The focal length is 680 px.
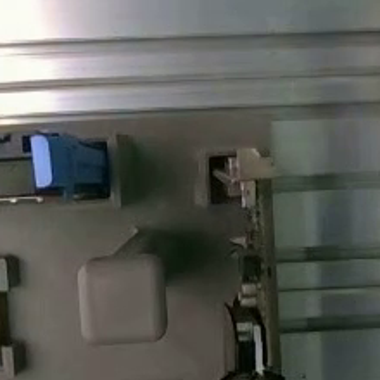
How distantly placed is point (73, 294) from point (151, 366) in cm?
5.9

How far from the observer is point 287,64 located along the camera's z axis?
0.377m

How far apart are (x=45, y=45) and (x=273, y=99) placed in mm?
130

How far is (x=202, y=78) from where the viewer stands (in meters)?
0.378

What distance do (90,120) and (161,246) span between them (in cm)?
7.9

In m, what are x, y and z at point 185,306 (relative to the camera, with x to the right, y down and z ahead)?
(-0.002, 0.064, 0.376)

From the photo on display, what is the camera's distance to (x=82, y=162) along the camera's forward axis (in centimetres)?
27.4

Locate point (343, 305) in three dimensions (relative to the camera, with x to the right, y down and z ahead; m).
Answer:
(0.086, 0.065, 0.380)

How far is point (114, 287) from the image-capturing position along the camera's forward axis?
235 mm

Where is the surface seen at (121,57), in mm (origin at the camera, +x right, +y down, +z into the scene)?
(-37, -73, 379)

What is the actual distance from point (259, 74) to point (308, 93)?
2.9cm

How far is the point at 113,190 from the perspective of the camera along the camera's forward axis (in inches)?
13.21

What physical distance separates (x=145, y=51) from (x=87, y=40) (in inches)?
1.29

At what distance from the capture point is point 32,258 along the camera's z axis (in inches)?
14.76

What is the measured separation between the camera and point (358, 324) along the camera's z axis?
1.245 ft

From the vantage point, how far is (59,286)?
1.230 ft

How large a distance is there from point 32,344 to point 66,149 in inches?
7.19

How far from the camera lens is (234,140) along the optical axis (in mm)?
374
